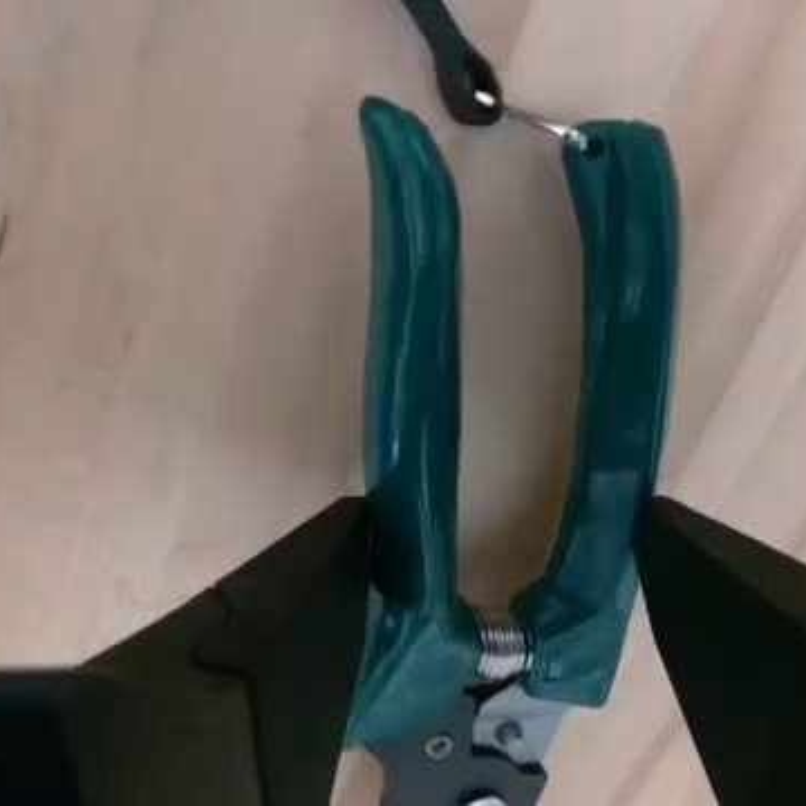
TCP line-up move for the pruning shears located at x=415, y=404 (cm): left: 1.4 and up: 2.4
